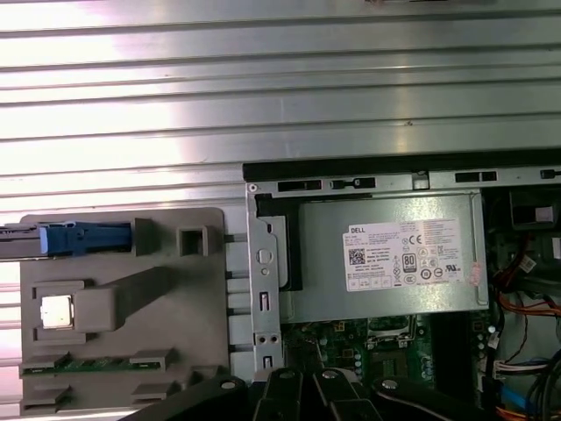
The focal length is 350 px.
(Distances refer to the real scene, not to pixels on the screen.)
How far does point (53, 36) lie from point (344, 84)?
327mm

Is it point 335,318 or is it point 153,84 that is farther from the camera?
point 153,84

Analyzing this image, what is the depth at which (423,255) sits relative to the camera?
22.3cm

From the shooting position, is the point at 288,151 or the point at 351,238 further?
the point at 288,151

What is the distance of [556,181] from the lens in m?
0.22

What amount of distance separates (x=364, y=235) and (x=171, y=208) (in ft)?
0.76

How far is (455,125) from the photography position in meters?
0.39

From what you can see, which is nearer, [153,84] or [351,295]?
[351,295]

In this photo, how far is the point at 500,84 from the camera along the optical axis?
1.274 ft

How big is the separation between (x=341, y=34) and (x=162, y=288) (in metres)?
0.34

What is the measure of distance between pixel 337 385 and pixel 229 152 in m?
0.31

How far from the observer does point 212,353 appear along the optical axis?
36.5 cm

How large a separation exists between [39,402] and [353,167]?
37.3 cm

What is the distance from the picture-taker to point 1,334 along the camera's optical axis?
0.37 m

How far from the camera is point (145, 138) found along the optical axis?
0.38 metres

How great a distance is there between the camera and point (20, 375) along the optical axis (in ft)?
1.09

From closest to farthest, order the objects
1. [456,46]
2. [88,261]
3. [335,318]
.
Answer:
[335,318] < [88,261] < [456,46]

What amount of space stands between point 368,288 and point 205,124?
256mm

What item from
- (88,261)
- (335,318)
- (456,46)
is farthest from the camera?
(456,46)

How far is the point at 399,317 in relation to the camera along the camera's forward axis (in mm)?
357

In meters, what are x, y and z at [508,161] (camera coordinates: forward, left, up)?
(0.216, -0.144, 0.033)

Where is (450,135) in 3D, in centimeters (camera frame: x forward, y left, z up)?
(38.5, -19.1, 8.8)

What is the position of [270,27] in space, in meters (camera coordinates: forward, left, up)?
(0.384, 0.011, 0.208)
